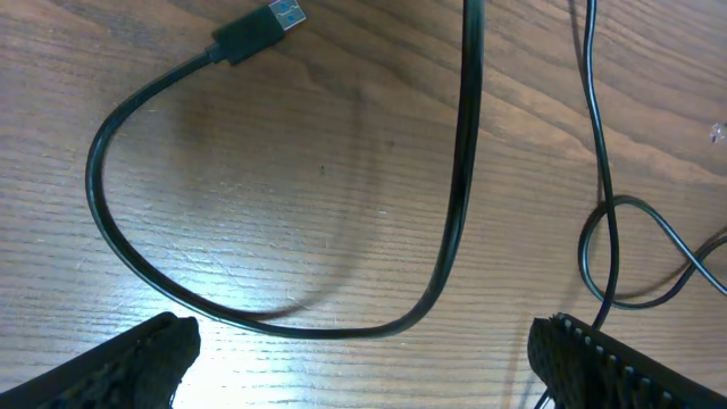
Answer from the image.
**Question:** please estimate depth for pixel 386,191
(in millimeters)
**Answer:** roughly 193 mm

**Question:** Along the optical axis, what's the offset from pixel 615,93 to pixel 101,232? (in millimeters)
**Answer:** roughly -90 mm

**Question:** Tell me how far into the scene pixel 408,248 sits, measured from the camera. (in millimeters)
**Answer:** roughly 201 mm

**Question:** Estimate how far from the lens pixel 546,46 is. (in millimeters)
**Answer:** roughly 218 mm

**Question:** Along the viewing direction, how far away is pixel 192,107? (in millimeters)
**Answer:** roughly 158 mm

